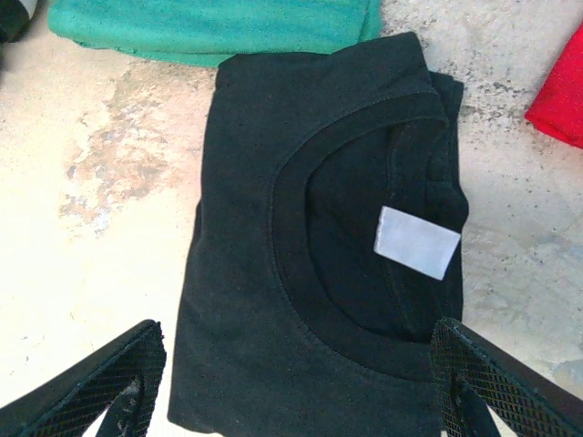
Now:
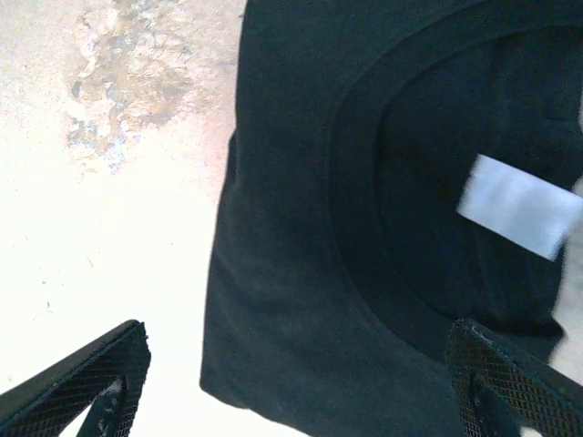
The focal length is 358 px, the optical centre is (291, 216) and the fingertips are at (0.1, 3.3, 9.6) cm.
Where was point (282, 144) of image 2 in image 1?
[236, 205]
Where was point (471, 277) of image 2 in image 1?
[388, 300]
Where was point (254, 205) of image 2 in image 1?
[215, 253]
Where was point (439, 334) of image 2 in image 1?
[364, 345]
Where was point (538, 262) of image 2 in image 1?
[440, 287]
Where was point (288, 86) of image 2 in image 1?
[240, 162]
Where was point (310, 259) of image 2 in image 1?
[259, 292]
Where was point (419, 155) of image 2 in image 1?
[340, 208]
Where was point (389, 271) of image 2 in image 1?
[322, 298]
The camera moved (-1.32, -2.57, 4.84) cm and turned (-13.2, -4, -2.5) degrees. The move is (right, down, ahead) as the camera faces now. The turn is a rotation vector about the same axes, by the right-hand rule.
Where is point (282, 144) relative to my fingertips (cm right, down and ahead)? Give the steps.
In image 1: (236, 205)
Lens distortion: small
Without the rotation = (236, 205) rotated by (13.2, 4, 2.5) degrees = (262, 119)
Shift in y = 119 - 144 = -25 px
Pixels from centre = 119 - 216 = -97 px
Depth = (focal length * move down - pixels from centre * move ahead) / shift = (358 * (-2.57) - (-97) * 4.84) / (-25) = (-920.06 - (-469.48)) / (-25) = -450.58 / (-25) = 18.0 cm
Right of the camera = (x - centre x) * depth / focal length = (282 - 291) * 18.0 / 358 = -0.5 cm
Down from the camera = (y - centre y) * depth / focal length = (144 - 216) * 18.0 / 358 = -3.6 cm
From the fingertips = (right, down, depth) - fingertips = (-0.5, -3.6, 18.0) - (0.1, 3.3, 9.6) = (-0.6, -6.9, 8.4) cm
Between the fingers? no
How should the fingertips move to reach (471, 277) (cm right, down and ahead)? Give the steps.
In image 1: (388, 300)
Lens distortion: small
Without the rotation = (388, 300) rotated by (13.2, 4, 2.5) degrees = (410, 222)
Shift in x = 410 - 471 = -61 px
Pixels from centre = 410 - 291 = 119 px
Depth = (focal length * move right - pixels from centre * move ahead) / shift = (358 * (-1.32) - 119 * 4.84) / (-61) = (-472.56 - 575.96) / (-61) = -1048.52 / (-61) = 17.2 cm
Right of the camera = (x - centre x) * depth / focal length = (471 - 291) * 17.2 / 358 = 8.6 cm
Down from the camera = (y - centre y) * depth / focal length = (277 - 216) * 17.2 / 358 = 2.9 cm
From the fingertips = (right, down, depth) - fingertips = (8.6, 2.9, 17.2) - (0.1, 3.3, 9.6) = (8.5, -0.4, 7.6) cm
Between the fingers? no
